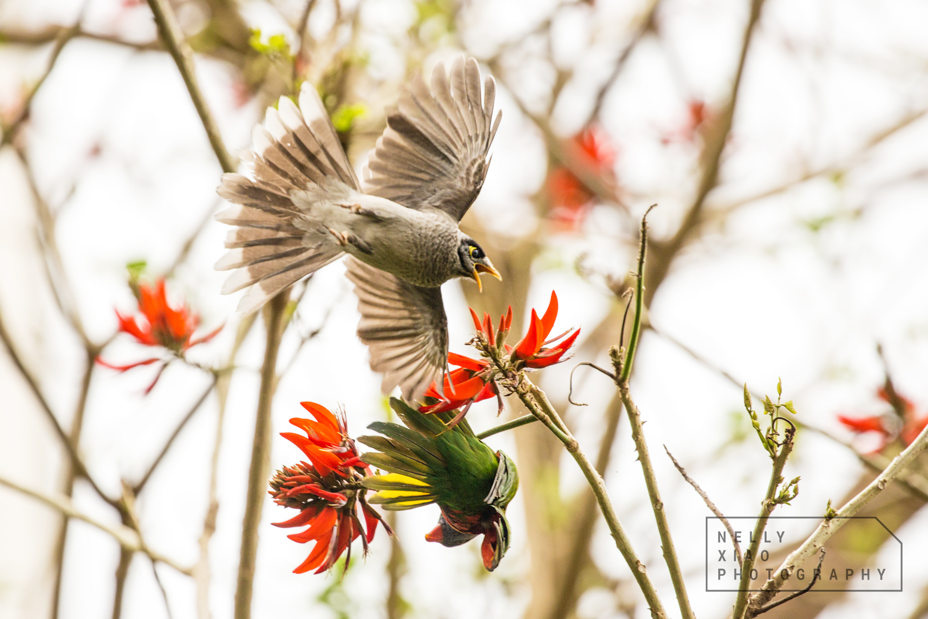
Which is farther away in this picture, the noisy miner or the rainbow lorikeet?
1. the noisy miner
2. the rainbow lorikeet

1. the noisy miner

